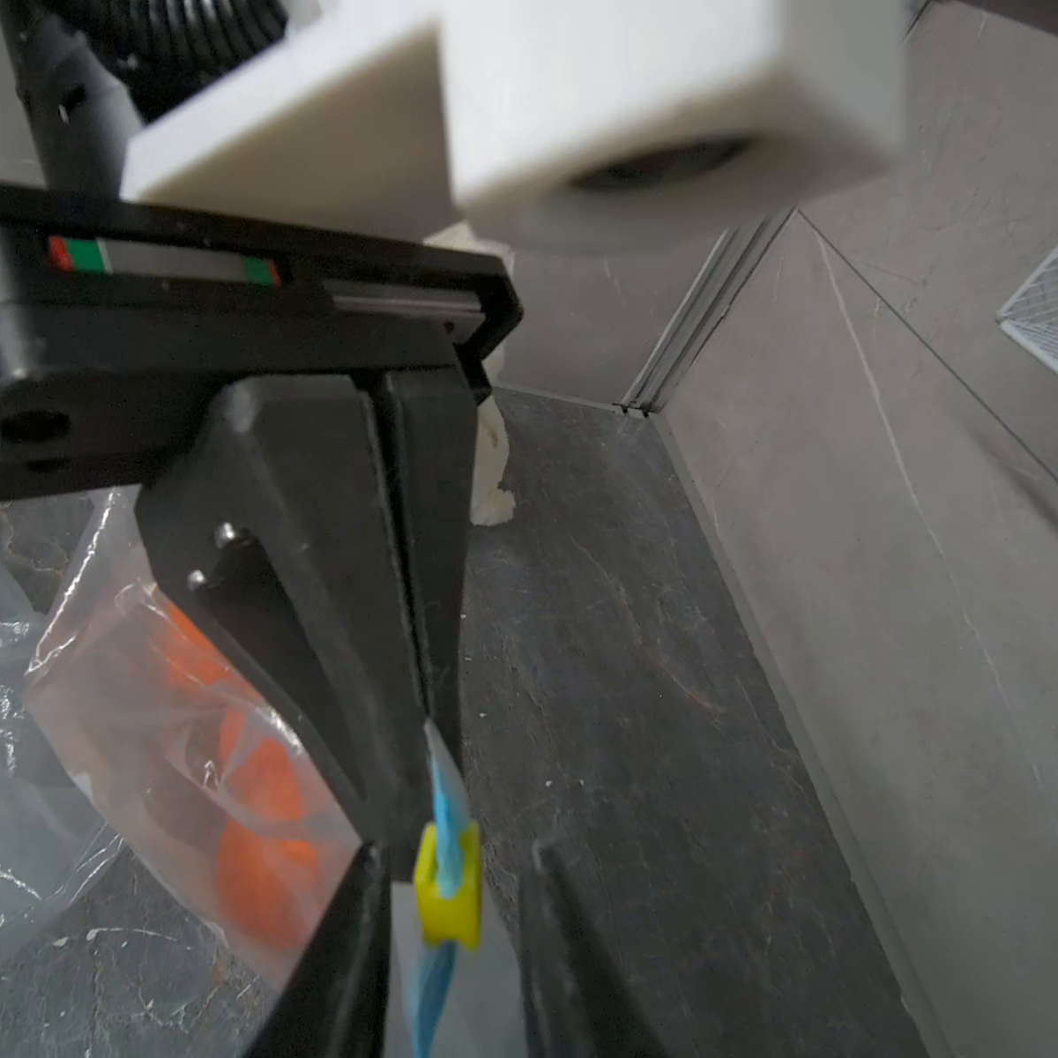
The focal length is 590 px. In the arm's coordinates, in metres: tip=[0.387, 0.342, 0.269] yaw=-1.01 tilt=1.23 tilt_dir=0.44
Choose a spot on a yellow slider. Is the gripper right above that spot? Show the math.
Yellow slider: at (450, 883)
Spot straight below the gripper: (470, 867)
Offset right in the picture ≈ -0.006 m
Offset up in the picture ≈ -0.004 m
Picture right, in the arm's axes = (cos(yaw), sin(yaw)) = (cos(-1.01), sin(-1.01)) = (0.532, -0.847)
Picture up, in the arm's axes = (-sin(yaw), cos(yaw)) = (0.847, 0.532)
Move = offset right × picture right + offset up × picture up = -0.006 × (0.532, -0.847) + (-0.004) × (0.847, 0.532) = (-0.007, 0.003) m
New position = tip + move = (0.387, 0.342) + (-0.007, 0.003) = (0.380, 0.345) m
Length of the move = √((-0.007)² + 0.003²) = 0.008 m
Lined up (within 0.02 m)? 0.008 < 0.02, so yes
